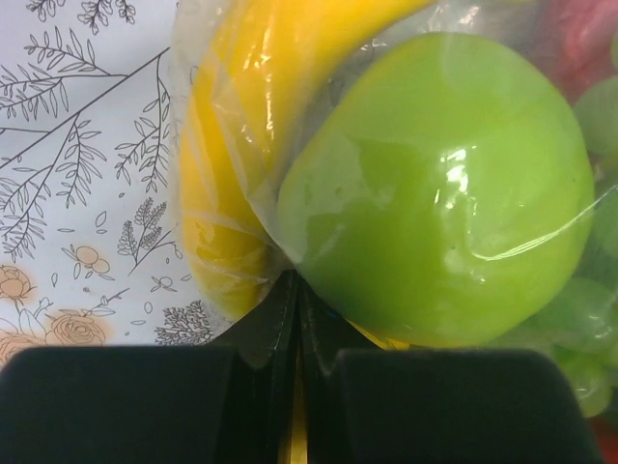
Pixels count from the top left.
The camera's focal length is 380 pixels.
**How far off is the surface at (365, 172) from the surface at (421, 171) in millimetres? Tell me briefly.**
Looks like 14 millimeters.

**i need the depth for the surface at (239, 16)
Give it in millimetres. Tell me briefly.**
Roughly 116 millimeters.

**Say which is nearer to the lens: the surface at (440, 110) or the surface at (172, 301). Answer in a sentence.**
The surface at (440, 110) is closer to the camera.

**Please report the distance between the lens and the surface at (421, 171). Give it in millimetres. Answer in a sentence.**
Its depth is about 94 millimeters.

